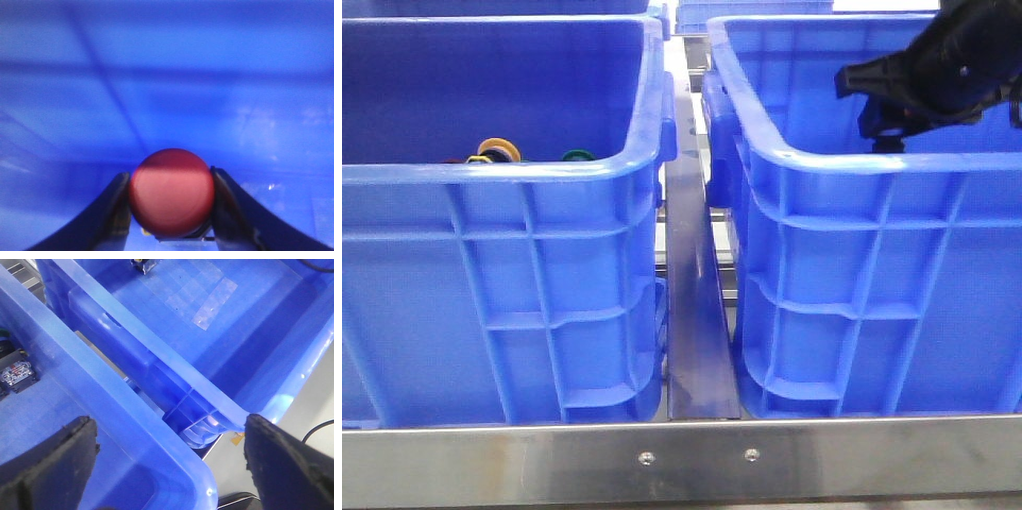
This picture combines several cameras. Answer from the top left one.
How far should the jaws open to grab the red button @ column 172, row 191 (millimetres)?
34
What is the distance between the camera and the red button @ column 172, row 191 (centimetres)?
9.6
